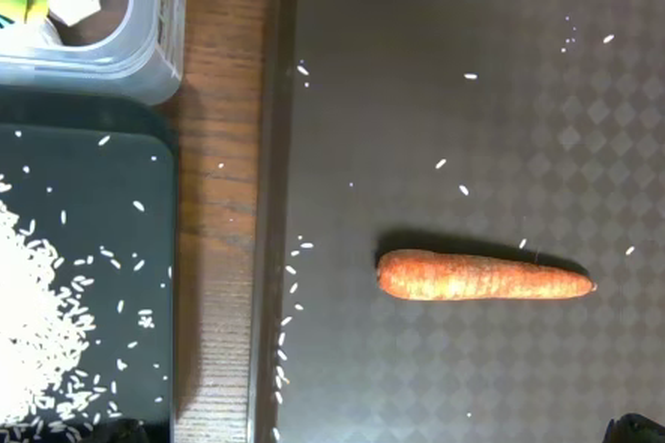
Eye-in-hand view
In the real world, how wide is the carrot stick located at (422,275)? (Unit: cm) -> 2
